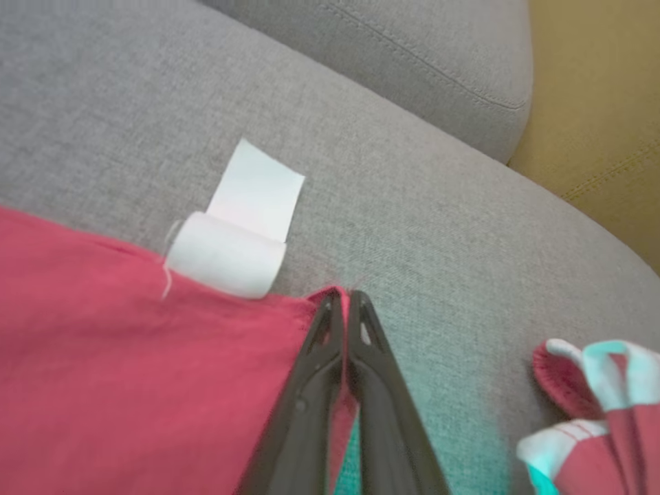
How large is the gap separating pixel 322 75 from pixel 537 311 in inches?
6.21

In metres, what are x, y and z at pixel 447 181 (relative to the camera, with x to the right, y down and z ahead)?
(0.059, -0.033, 0.171)

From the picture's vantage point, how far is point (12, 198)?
84mm

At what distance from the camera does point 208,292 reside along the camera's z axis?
0.289ft

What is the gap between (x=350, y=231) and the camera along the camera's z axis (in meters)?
0.123

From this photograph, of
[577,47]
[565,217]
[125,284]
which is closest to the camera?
[125,284]

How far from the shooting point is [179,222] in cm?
9.9

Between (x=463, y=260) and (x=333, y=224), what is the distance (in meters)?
0.060

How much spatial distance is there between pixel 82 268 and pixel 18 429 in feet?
0.114

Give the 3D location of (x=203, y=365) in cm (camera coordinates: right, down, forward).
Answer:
(-3.1, 2.9, 8.2)

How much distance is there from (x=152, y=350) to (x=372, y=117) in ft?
0.481

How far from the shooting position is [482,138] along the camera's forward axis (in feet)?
1.053

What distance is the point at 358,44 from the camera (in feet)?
0.908

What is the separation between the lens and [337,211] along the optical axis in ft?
0.411

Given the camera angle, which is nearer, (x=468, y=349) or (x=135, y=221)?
(x=135, y=221)

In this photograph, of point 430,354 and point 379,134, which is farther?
point 379,134

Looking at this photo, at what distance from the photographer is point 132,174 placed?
3.94 inches

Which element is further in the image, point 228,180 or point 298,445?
point 228,180

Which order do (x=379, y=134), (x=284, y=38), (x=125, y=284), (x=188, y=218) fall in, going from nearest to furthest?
(x=125, y=284)
(x=188, y=218)
(x=379, y=134)
(x=284, y=38)

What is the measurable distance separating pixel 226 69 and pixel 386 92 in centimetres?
18.3

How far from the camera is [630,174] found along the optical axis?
30.1 cm

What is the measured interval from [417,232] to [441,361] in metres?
0.052

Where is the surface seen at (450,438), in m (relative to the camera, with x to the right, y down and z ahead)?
(0.038, 0.060, 0.101)
